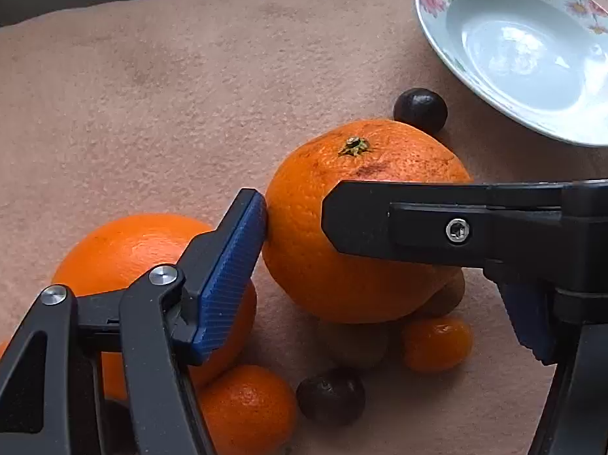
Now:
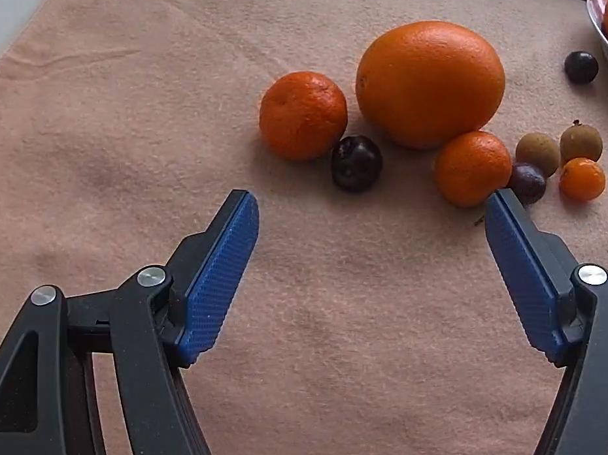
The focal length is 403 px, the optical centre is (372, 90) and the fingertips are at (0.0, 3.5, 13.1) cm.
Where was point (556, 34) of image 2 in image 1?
[378, 59]
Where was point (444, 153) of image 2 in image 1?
[205, 420]
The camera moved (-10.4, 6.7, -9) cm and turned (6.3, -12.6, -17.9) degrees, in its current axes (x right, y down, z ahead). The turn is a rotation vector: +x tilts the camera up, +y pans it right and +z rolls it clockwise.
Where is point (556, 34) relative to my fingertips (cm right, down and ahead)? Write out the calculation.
Same point in image 1: (378, 59)
Lens distortion: too large to triangulate
Depth ≈ 32.6 cm
Right of the camera ≈ 16.1 cm
Down from the camera ≈ -5.0 cm
Offset = (right, down, depth) - fingertips = (16.1, -5.0, 32.6) - (0.0, 3.5, 13.1) = (16.1, -8.5, 19.5) cm
Between the fingers? no
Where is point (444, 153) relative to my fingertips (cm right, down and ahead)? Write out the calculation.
Same point in image 1: (205, 420)
Lens distortion: too large to triangulate
Depth ≈ 18.0 cm
Right of the camera = (x - centre x) * depth / focal length = (444 - 372) * 18.0 / 403 = 3.2 cm
Down from the camera = (y - centre y) * depth / focal length = (153 - 90) * 18.0 / 403 = 2.8 cm
Offset = (right, down, depth) - fingertips = (3.2, 2.8, 18.0) - (0.0, 3.5, 13.1) = (3.2, -0.7, 4.9) cm
Between the fingers? no
